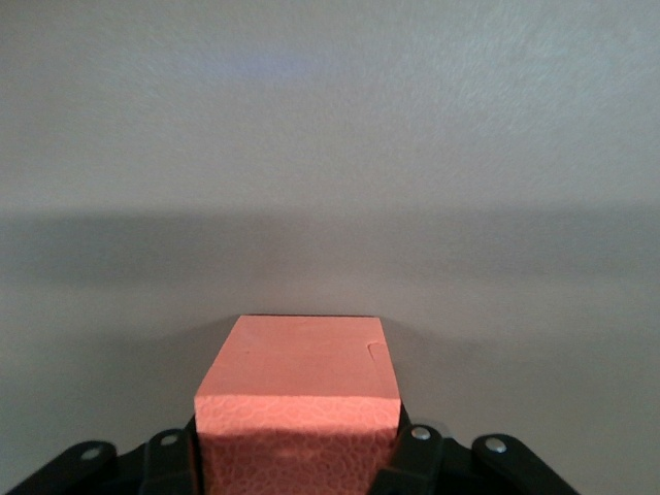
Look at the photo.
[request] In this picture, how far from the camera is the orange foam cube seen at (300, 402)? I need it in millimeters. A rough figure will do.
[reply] 114 mm
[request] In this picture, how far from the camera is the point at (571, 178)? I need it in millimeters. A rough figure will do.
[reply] 158 mm
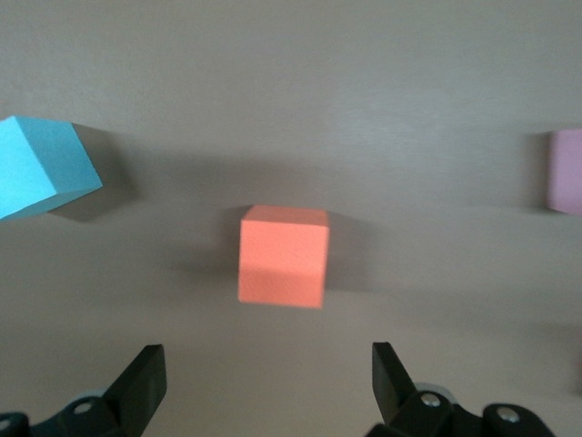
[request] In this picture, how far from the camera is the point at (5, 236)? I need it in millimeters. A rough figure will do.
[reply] 316 mm
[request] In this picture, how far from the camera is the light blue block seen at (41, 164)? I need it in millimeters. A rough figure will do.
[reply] 244 mm
